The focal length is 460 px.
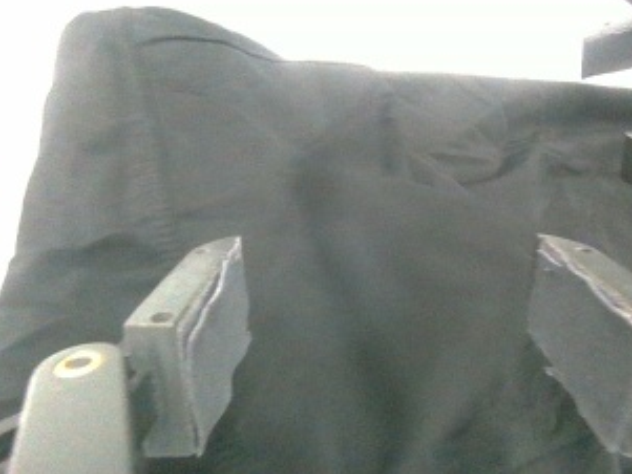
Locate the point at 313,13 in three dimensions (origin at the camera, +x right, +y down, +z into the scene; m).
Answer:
(-0.001, -0.124, 0.253)

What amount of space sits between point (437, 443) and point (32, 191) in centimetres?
15.0

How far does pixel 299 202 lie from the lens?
176 mm

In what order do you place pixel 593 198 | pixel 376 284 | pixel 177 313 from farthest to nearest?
pixel 593 198 → pixel 376 284 → pixel 177 313

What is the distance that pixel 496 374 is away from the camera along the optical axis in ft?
0.531

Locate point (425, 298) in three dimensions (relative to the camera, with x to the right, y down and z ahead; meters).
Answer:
(0.041, 0.023, 0.168)

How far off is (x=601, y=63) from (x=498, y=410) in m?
0.163

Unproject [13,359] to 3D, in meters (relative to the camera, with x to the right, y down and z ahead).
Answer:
(-0.077, 0.031, 0.120)

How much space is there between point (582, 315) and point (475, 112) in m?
0.172

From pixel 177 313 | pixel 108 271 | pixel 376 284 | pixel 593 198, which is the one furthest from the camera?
pixel 593 198

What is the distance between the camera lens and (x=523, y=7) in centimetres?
31.8

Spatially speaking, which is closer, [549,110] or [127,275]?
[127,275]

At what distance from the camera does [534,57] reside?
0.955 feet

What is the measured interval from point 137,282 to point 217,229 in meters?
0.034

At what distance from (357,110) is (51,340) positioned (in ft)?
0.487

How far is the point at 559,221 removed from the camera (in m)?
0.211

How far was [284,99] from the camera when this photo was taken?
0.195 metres

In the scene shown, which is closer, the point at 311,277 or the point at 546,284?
the point at 546,284

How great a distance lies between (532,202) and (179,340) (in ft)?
0.626

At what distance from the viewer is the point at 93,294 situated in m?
0.134

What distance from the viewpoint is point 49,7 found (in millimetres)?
209

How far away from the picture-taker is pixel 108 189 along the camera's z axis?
0.152 meters

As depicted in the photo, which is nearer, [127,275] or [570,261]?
[570,261]
